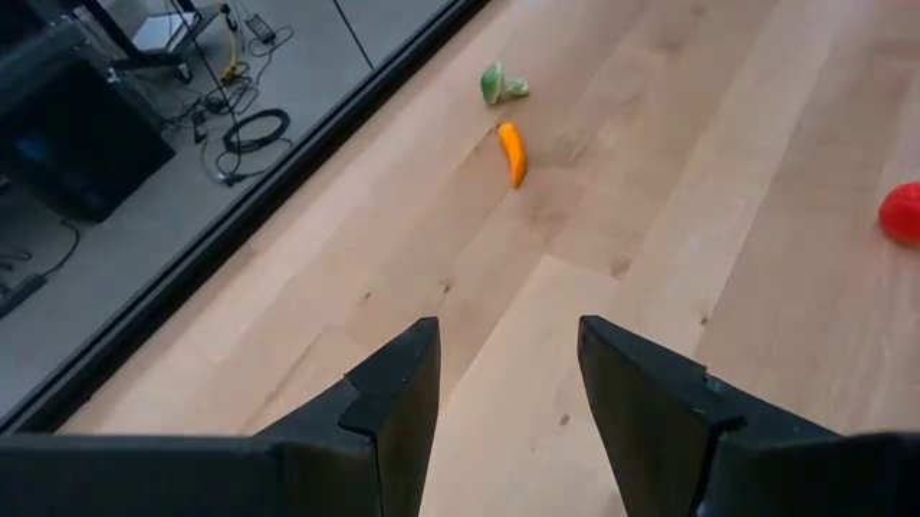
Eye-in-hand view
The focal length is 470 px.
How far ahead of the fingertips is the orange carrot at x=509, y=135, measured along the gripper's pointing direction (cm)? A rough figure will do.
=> Around 24 centimeters forward.
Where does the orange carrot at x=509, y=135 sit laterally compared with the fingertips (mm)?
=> Looks like 21 millimeters right.
